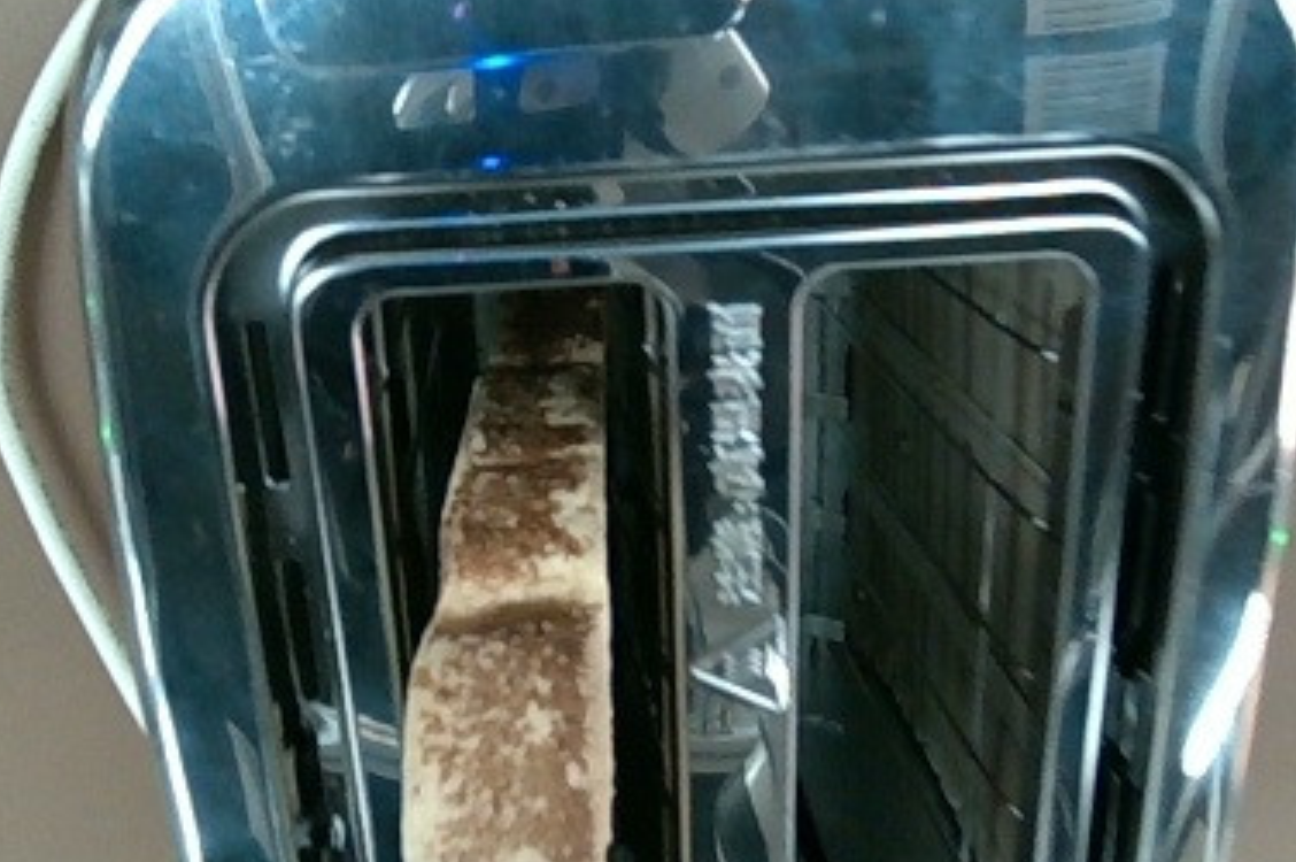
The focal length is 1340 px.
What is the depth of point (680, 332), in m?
0.160
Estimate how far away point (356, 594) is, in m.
0.167
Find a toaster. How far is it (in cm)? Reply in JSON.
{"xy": [894, 74], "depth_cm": 14.8}
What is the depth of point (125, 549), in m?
0.165
